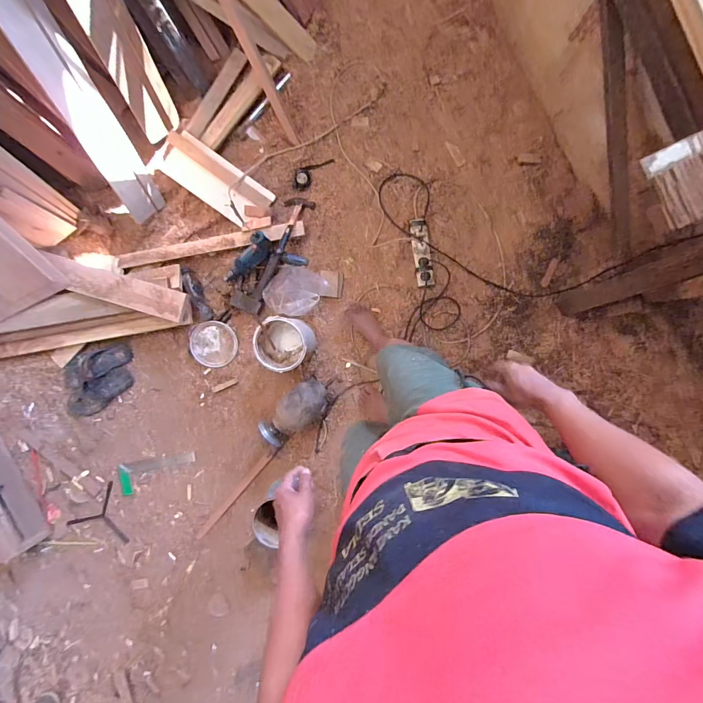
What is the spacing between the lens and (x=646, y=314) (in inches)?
46.65

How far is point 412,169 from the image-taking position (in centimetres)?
142.9

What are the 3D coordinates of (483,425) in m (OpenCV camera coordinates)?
(0.165, 0.093, 0.457)

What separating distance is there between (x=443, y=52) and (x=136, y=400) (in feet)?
6.165

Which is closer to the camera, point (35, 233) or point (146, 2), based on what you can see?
point (146, 2)

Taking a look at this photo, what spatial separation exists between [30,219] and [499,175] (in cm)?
185.5

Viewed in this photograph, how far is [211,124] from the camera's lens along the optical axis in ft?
4.801

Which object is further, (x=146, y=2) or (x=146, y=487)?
(x=146, y=487)

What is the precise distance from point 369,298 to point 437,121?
2.487 ft

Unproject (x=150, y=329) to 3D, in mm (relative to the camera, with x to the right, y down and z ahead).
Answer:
(-798, -86, 1445)

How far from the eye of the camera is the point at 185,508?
1.541 metres

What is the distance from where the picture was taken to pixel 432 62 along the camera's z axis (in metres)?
1.443

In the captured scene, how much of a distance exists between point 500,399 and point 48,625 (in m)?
2.356

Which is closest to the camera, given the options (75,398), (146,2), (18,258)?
(146,2)

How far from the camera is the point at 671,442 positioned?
1.220 meters

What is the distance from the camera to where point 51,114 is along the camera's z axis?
4.377 ft

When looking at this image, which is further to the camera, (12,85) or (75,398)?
(75,398)

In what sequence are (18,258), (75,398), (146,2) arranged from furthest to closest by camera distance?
(75,398) → (18,258) → (146,2)

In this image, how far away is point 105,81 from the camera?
4.182 feet

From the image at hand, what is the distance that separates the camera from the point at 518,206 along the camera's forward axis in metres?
1.438

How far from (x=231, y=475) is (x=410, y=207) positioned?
1297 millimetres

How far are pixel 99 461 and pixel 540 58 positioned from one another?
231.0 centimetres

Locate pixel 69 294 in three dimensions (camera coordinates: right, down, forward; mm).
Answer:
(-1085, -220, 1405)
